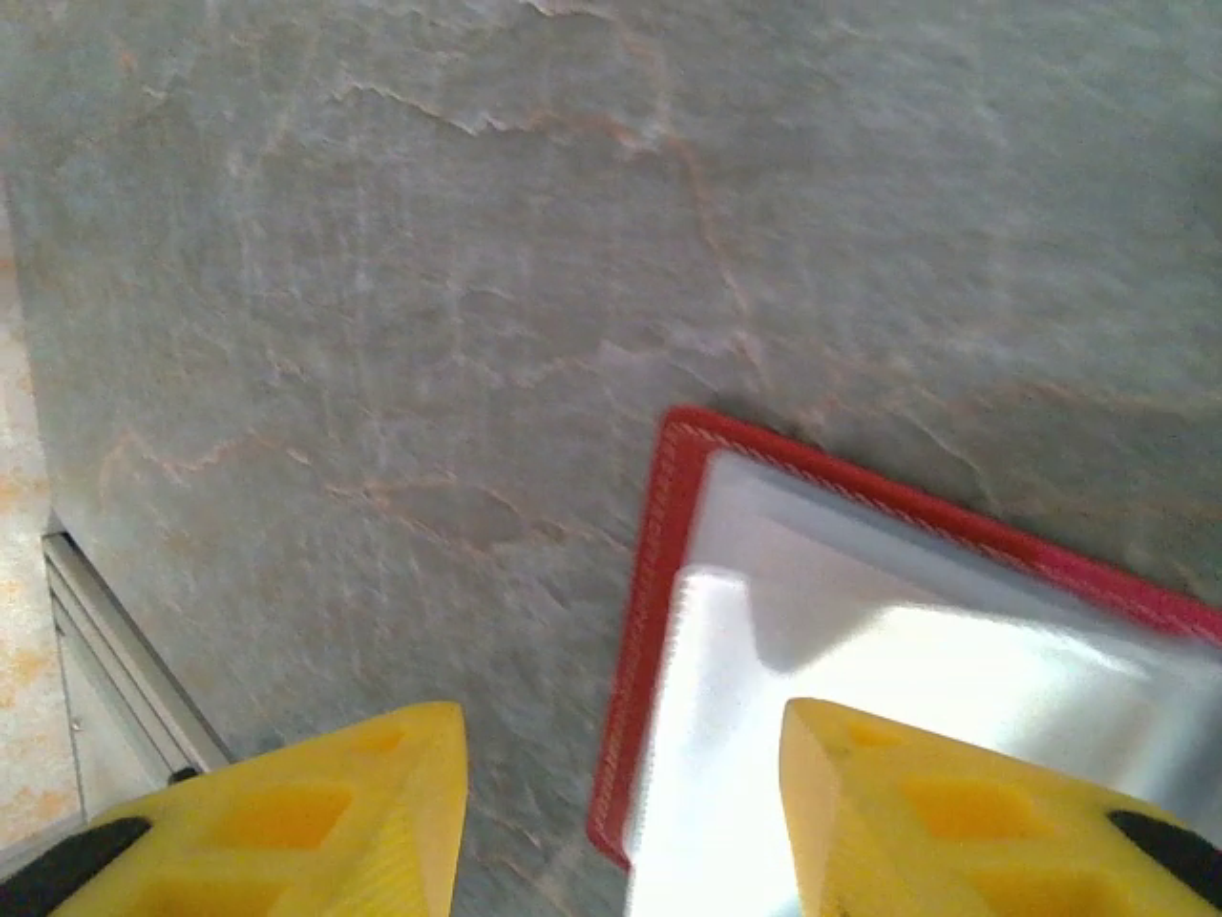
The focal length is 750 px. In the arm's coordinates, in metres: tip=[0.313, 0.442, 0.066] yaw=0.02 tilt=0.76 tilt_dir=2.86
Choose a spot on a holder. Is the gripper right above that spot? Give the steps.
Holder: at (650, 629)
Where the gripper would land: (770, 632)
Error right in the picture: about -0.027 m
Error up in the picture: about -0.010 m
Picture right, in the arm's axes = (cos(yaw), sin(yaw)) = (cos(0.02), sin(0.02)) = (1.000, 0.020)
Picture up, in the arm's axes = (-sin(yaw), cos(yaw)) = (-0.020, 1.000)
Move = error right * picture right + error up * picture up = -0.027 * (1.000, 0.020) + (-0.010) * (-0.020, 1.000) = (-0.027, -0.011) m
Target = tip + move = (0.313, 0.442) + (-0.027, -0.011) = (0.286, 0.431) m
Distance to move = sqrt((-0.027)^2 + (-0.011)^2) = 0.029 m
Lined up (within 0.02 m)? 0.029 >= 0.02, so no
